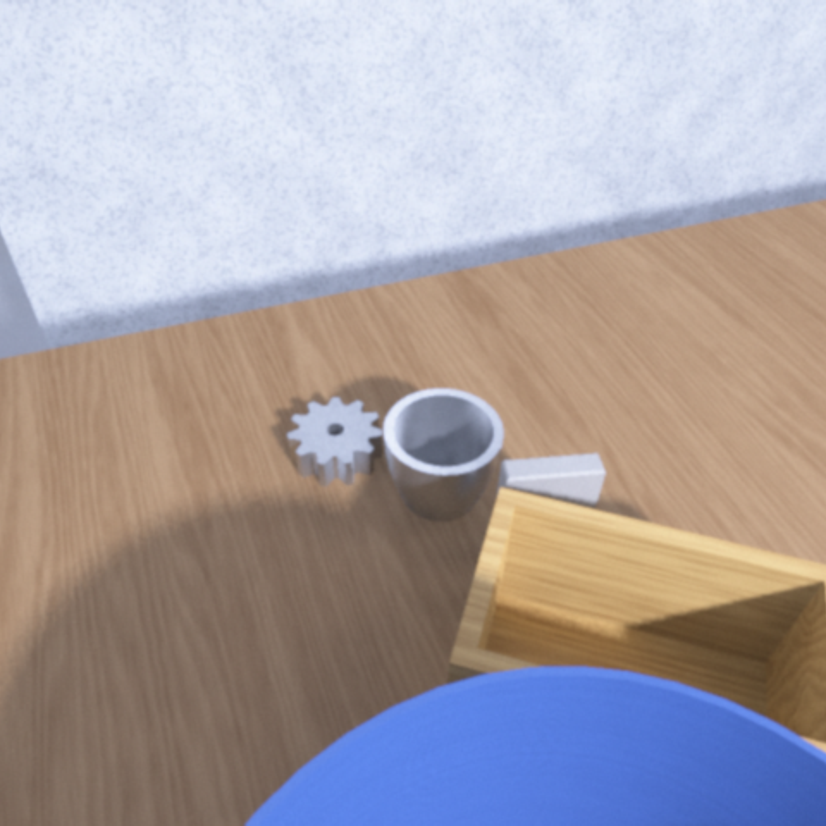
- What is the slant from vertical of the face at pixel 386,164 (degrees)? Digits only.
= 0
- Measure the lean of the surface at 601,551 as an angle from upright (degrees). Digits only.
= 0
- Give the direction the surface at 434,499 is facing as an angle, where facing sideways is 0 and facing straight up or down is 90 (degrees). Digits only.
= 10
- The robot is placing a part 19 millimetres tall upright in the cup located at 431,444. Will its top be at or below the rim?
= Yes
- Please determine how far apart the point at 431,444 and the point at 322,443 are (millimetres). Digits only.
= 47
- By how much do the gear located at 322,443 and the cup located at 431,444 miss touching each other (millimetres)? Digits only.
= 10
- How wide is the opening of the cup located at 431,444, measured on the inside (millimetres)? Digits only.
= 41
